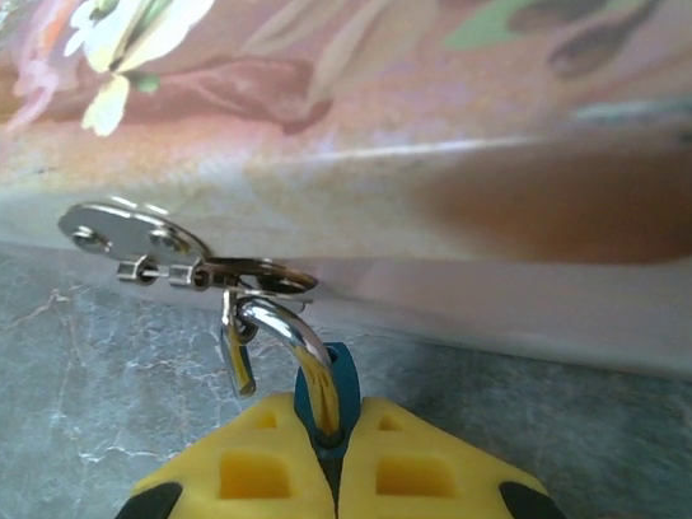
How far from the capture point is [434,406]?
111mm

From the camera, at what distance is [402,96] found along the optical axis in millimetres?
45

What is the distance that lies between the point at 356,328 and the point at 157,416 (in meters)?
0.073

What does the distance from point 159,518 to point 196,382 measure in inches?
3.66

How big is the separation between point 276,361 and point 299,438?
2.36 inches

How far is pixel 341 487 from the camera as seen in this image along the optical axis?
0.065m

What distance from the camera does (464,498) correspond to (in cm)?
6.3

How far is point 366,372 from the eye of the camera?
0.400ft

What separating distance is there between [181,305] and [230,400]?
0.040m

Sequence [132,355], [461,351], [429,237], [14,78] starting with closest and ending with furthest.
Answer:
[429,237] < [14,78] < [461,351] < [132,355]

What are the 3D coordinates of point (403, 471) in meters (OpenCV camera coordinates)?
(0.008, 0.031, 0.074)

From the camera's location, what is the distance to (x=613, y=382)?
0.096 meters

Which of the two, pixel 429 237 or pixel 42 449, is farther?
pixel 42 449

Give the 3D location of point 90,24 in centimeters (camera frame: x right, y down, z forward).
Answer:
(-3.9, -3.6, 7.3)

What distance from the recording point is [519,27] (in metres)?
0.042

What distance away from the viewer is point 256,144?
0.165 feet

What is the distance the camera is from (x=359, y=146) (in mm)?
45

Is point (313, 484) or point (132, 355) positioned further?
point (132, 355)

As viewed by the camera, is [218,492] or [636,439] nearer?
[218,492]

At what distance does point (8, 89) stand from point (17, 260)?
18.6 centimetres

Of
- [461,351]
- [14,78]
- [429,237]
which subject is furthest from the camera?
[461,351]

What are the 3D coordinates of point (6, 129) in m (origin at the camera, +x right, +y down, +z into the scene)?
(-0.052, -0.020, 0.074)

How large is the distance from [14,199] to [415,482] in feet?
0.231
